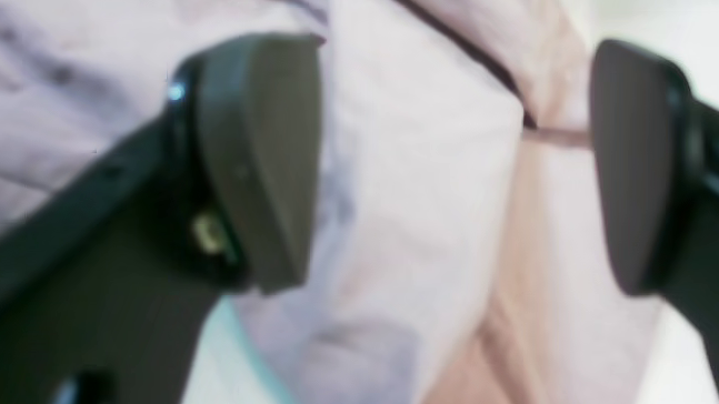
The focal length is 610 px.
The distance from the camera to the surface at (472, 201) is 20.1 cm.
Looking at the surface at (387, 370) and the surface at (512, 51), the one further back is the surface at (512, 51).
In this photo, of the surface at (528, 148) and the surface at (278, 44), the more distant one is the surface at (528, 148).
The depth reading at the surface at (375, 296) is 18.9 cm.
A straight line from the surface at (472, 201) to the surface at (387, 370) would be 5.9 cm long.
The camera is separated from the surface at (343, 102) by 20.4 cm.
